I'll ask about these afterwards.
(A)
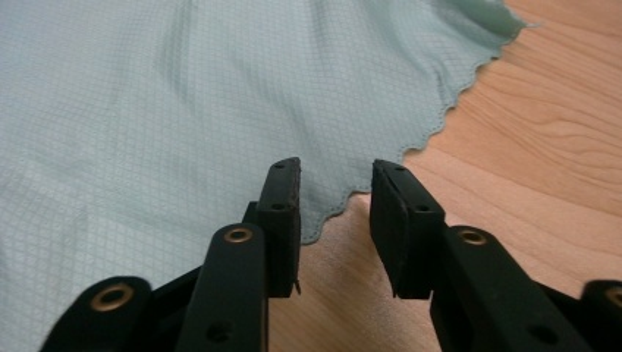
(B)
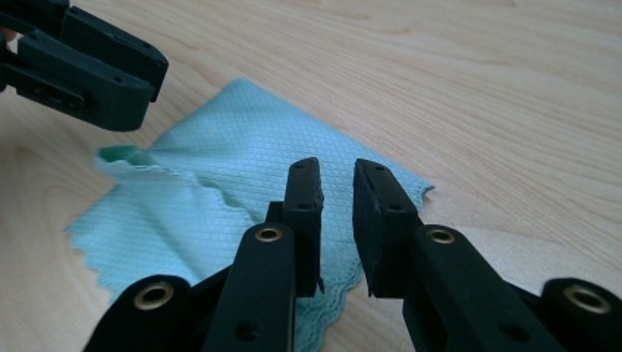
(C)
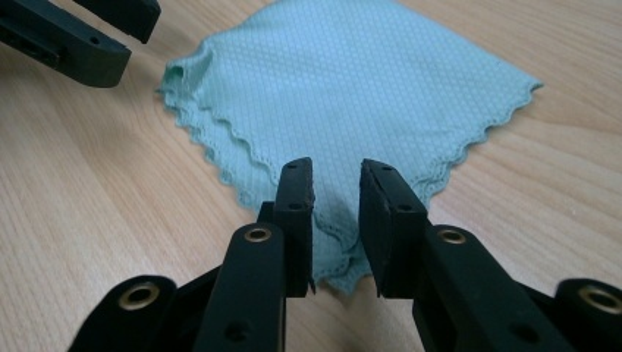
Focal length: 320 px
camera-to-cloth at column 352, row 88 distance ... 150 mm
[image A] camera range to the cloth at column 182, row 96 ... 131 mm
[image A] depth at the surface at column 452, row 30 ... 154 mm
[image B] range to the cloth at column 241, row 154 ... 158 mm
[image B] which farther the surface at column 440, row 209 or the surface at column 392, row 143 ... The surface at column 392, row 143
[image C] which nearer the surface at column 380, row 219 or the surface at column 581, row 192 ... The surface at column 380, row 219
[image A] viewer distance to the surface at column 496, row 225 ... 114 mm
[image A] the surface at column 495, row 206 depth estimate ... 117 mm
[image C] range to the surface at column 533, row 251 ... 108 mm
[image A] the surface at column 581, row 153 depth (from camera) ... 128 mm
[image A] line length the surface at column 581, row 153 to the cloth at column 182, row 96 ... 164 mm
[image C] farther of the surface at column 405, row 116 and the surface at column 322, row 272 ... The surface at column 405, row 116
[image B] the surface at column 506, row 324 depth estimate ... 47 mm
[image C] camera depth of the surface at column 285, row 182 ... 84 mm
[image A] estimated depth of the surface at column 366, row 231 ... 111 mm
